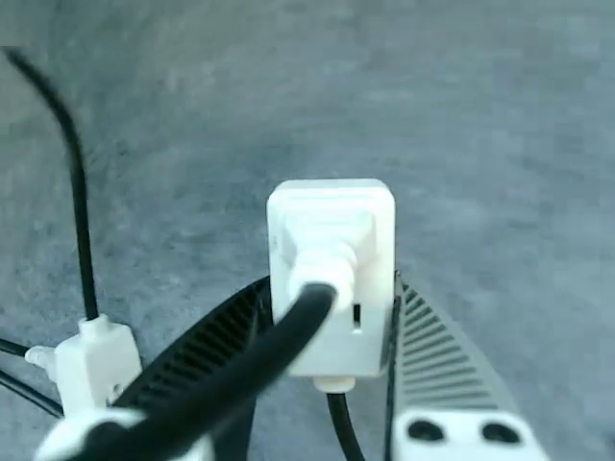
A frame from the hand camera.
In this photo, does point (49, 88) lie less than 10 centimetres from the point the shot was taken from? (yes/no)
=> No
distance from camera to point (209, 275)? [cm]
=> It's 20.8 centimetres away.
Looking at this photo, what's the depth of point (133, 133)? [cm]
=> 21.3 centimetres from the camera.
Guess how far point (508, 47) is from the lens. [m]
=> 0.151 metres from the camera.
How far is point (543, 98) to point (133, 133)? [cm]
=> 17.8 centimetres
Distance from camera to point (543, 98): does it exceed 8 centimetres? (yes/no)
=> Yes
